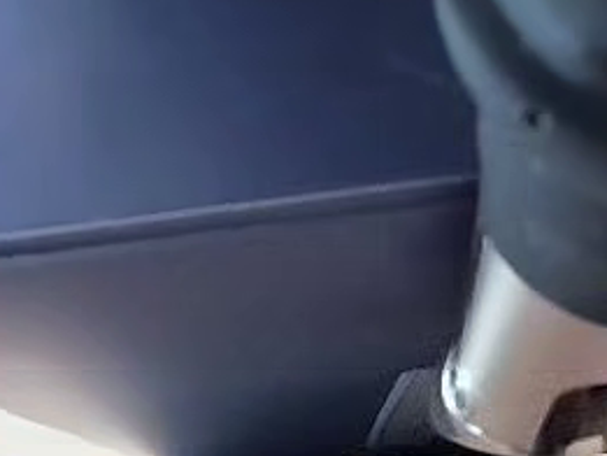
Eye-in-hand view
What's the camera's distance to pixel (56, 259)? Tell me briefly. The depth of pixel (56, 259) is 3.3 inches.
Tell me by how much pixel (163, 375) is farther from the camera than pixel (119, 1). Tell me briefly. Pixel (163, 375) is more remote from the camera than pixel (119, 1) by 1.0 inches.
From where this photo was taken, how far away is pixel (170, 205)? Tell me briefly. The distance from the camera to pixel (170, 205) is 3.1 inches.
